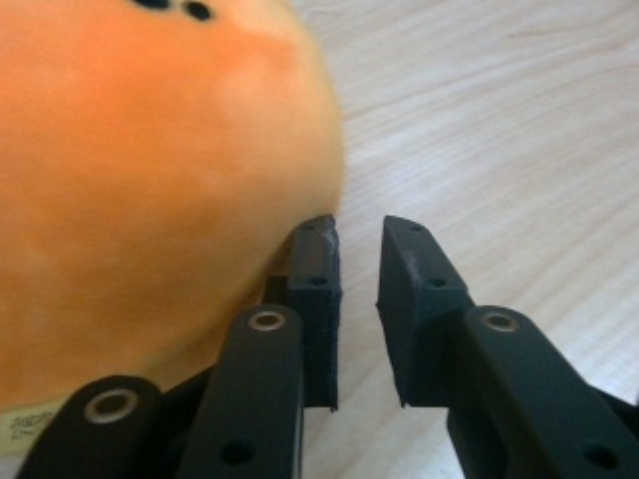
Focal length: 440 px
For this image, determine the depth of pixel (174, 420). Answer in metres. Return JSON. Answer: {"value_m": 0.063}
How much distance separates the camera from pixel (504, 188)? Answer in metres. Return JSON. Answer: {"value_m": 0.177}
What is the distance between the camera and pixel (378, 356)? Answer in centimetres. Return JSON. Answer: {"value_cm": 14.5}
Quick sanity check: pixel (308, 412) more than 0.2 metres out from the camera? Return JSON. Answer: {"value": false}
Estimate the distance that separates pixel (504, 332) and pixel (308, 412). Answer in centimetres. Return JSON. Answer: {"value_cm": 8.4}
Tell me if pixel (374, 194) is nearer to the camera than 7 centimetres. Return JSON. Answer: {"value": false}
